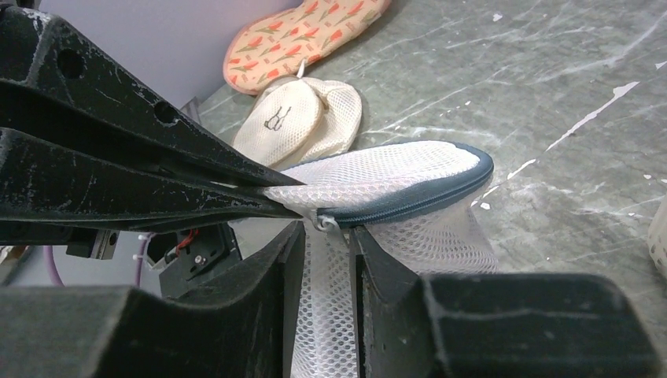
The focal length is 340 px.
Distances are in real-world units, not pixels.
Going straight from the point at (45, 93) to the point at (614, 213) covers 34.6 cm.
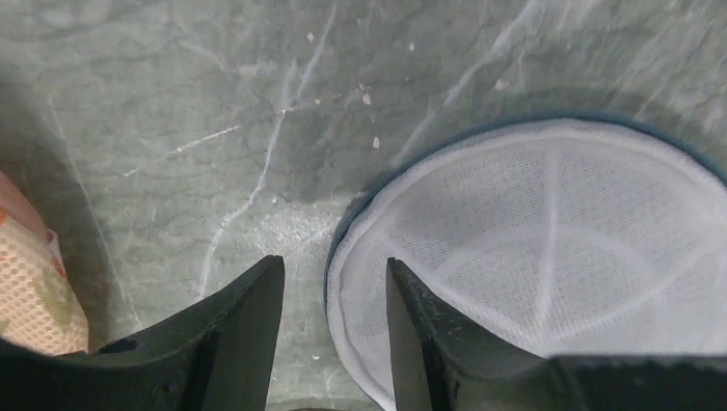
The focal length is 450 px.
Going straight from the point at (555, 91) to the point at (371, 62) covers 6.3 cm.
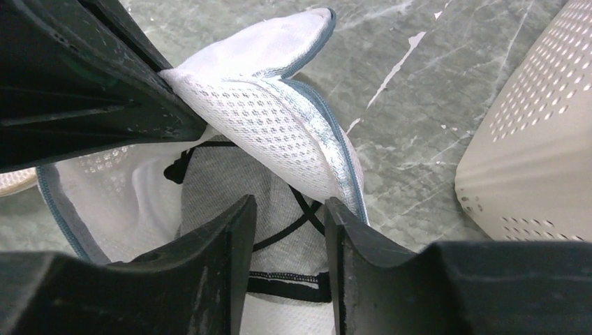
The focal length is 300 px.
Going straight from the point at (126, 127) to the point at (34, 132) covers 2.7 cm.
